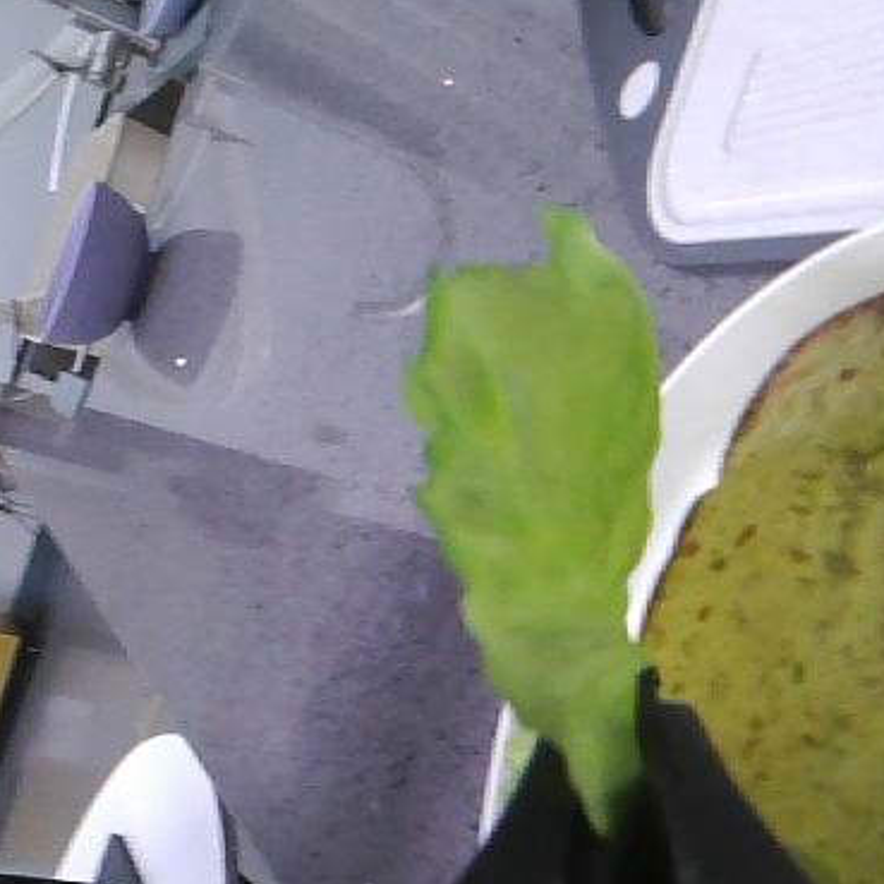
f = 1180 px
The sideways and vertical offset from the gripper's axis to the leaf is 9 mm left and 36 mm up.
